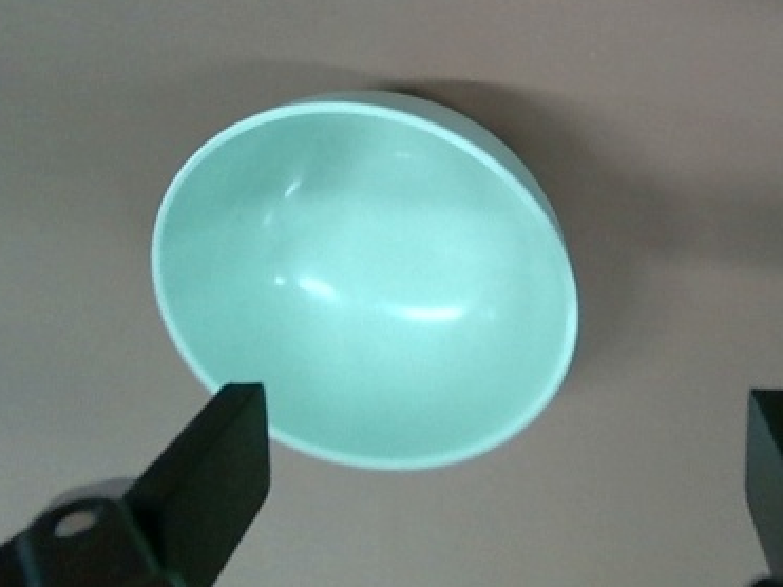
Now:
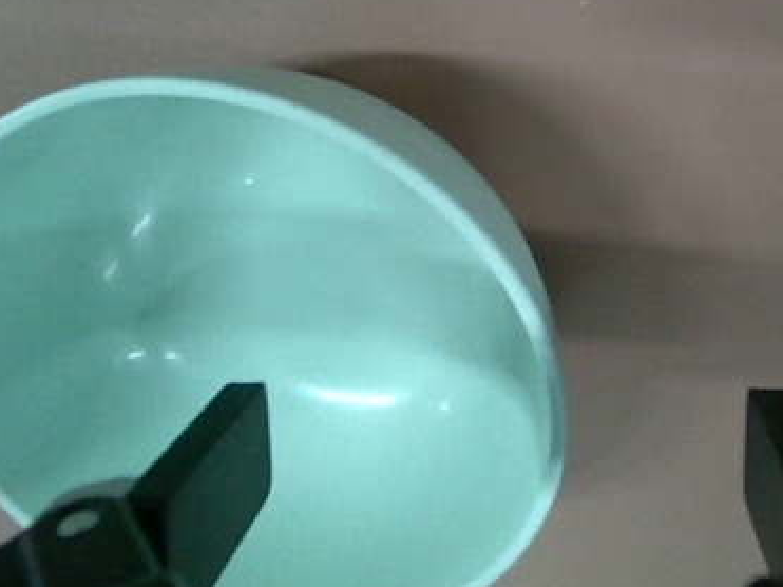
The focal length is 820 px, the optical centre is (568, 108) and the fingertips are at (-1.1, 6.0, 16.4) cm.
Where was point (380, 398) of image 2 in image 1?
[443, 311]
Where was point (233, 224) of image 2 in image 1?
[352, 190]
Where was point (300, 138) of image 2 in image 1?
[403, 132]
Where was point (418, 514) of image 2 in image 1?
[471, 387]
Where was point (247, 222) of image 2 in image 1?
[362, 188]
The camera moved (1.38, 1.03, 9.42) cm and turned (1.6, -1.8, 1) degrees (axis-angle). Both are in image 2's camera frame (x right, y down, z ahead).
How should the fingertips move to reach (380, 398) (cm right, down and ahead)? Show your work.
In image 1: (443, 311)
Lens distortion: small
Corrected for the turn = (443, 311) rotated by (-1.6, 1.8, -1) degrees = (472, 337)
Shift in x = 472 - 380 = 92 px
Pixels from centre = 472 - 568 = -96 px
Depth = (focal length * move right - pixels from centre * move ahead) / shift = (820 * 1.38 - (-96) * 9.42) / 92 = (1131.6 - (-904.32)) / 92 = 2035.92 / 92 = 22.1 cm
Right of the camera = (x - centre x) * depth / focal length = (380 - 568) * 22.1 / 820 = -5.1 cm
Down from the camera = (y - centre y) * depth / focal length = (398 - 108) * 22.1 / 820 = 7.8 cm
Offset = (right, down, depth) - fingertips = (-5.1, 7.8, 22.1) - (-1.1, 6.0, 16.4) = (-4.0, 1.8, 5.7) cm
Between the fingers? no
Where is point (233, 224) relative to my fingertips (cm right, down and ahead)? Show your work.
In image 1: (352, 190)
Lens distortion: small
Corrected for the turn = (352, 190) rotated by (-1.6, 1.8, -1) degrees = (380, 216)
Shift in x = 380 - 233 = 147 px
Pixels from centre = 380 - 568 = -188 px
Depth = (focal length * move right - pixels from centre * move ahead) / shift = (820 * 1.38 - (-188) * 9.42) / 147 = (1131.6 - (-1770.96)) / 147 = 2902.56 / 147 = 19.7 cm
Right of the camera = (x - centre x) * depth / focal length = (233 - 568) * 19.7 / 820 = -8.0 cm
Down from the camera = (y - centre y) * depth / focal length = (224 - 108) * 19.7 / 820 = 2.8 cm
Offset = (right, down, depth) - fingertips = (-8.0, 2.8, 19.7) - (-1.1, 6.0, 16.4) = (-6.9, -3.2, 3.3) cm
Between the fingers? no
